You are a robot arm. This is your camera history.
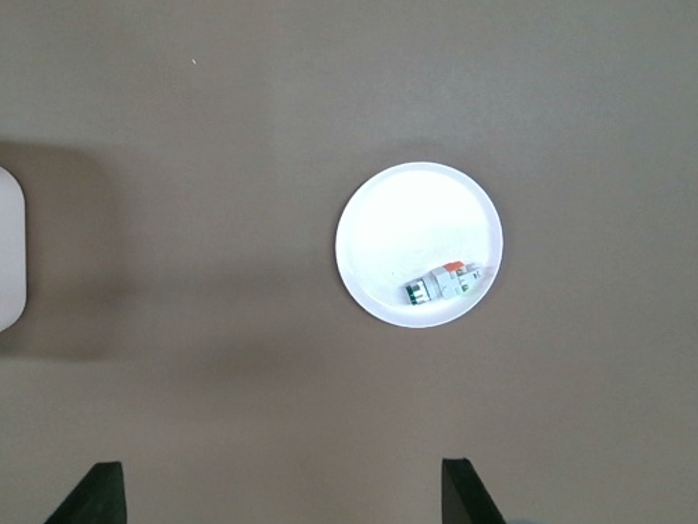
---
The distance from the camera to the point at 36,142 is 59.3 centimeters.
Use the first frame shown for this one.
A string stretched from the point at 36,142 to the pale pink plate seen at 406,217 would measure 42.8 centimeters.
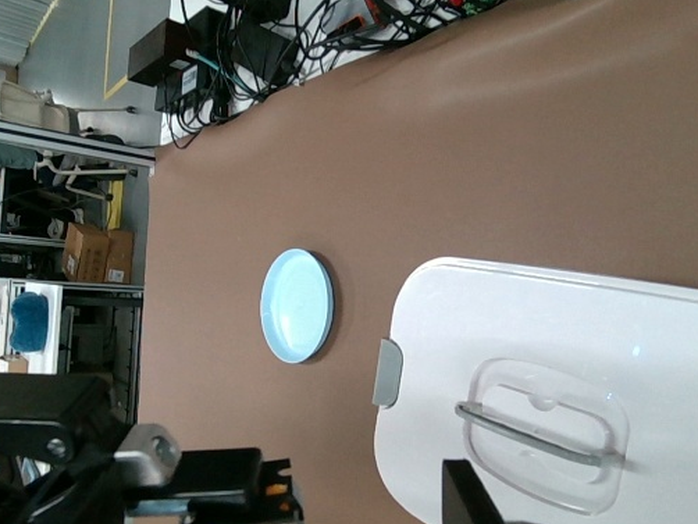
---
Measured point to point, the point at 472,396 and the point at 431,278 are 10.8 centimeters apart.
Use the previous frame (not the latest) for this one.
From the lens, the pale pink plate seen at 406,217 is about 60.7 centimeters away.
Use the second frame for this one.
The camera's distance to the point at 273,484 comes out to 20.5 centimeters.
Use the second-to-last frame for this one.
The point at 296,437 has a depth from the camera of 64.8 centimeters.
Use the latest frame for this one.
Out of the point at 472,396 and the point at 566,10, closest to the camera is the point at 472,396.
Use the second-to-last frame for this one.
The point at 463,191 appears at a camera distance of 60.2 centimeters.
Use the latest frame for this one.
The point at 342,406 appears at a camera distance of 79.1 centimeters.
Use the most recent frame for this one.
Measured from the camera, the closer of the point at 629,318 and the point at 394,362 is the point at 629,318.
